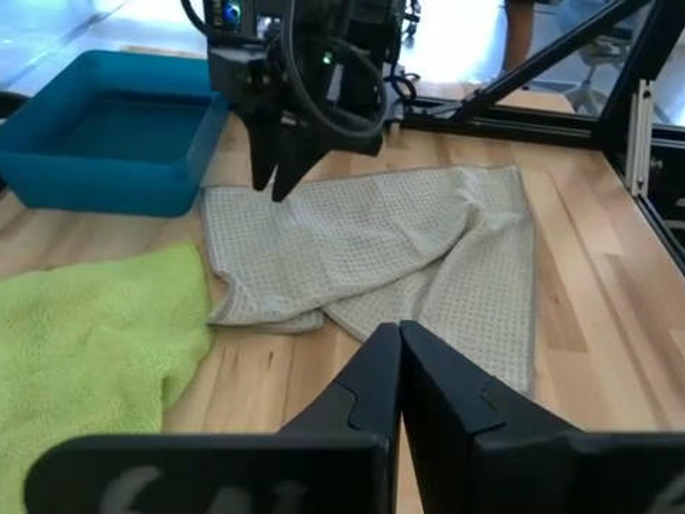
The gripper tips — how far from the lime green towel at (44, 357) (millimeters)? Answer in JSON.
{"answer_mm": 338}
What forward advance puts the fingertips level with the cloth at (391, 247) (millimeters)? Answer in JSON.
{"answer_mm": 347}
